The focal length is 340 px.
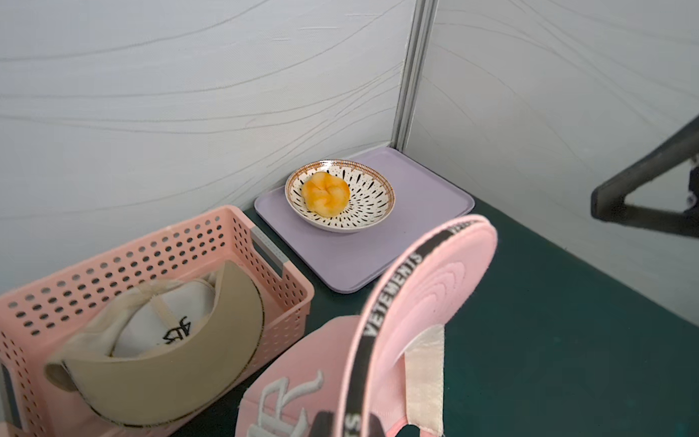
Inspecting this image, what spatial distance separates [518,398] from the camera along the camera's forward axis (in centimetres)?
41.2

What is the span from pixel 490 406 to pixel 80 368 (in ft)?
1.430

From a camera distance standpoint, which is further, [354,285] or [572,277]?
[572,277]

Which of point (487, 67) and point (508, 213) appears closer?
point (487, 67)

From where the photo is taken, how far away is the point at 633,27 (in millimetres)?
518

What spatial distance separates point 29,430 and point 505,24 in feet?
2.762

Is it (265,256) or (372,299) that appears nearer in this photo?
(372,299)

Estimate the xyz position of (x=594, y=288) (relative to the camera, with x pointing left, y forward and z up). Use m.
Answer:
(-0.412, 0.566, -0.112)

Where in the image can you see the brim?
[434,282]

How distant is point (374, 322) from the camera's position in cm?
8.5

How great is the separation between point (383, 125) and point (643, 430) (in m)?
0.699

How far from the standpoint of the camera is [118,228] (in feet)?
1.652

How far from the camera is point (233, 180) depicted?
61.2cm

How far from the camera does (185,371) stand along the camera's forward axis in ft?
1.005

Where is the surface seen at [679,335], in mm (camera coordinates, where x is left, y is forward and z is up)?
(-503, 509, -169)

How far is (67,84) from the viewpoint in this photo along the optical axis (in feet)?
1.276

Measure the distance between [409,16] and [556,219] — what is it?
0.494 meters

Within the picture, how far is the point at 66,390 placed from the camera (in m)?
0.354
